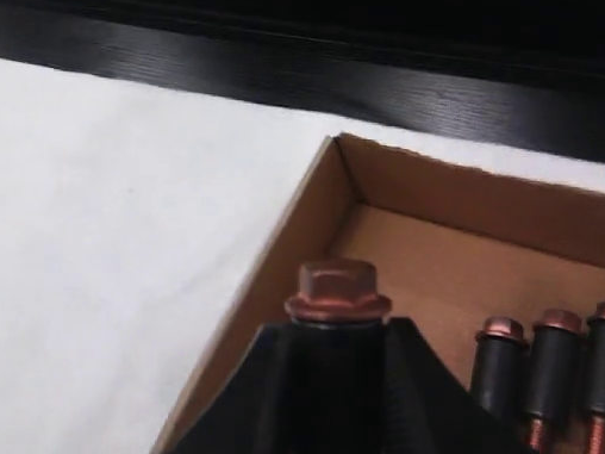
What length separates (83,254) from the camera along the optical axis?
0.354m

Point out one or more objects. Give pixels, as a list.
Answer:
- cardboard box (521, 204)

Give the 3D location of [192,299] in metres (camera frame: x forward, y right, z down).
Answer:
(0.317, -0.058, 0.039)

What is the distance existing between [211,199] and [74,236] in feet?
0.280

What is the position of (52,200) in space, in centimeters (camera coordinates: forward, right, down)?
(39.1, -16.1, -1.7)

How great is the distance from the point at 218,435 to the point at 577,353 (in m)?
0.210

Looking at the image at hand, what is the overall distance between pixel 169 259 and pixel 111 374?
7.0cm

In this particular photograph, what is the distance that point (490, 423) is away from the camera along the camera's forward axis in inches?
3.38

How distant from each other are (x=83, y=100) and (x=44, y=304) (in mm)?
186

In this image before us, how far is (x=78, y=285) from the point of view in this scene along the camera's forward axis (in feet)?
1.112

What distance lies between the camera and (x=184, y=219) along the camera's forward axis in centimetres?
35.5

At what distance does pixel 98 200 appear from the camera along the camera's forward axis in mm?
382

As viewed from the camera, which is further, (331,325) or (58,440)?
(58,440)

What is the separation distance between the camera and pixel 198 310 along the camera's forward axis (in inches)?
12.31

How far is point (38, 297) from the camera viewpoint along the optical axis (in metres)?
0.341

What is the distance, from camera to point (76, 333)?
12.53 inches

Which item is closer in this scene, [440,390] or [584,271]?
[440,390]

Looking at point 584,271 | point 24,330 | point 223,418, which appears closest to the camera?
point 223,418
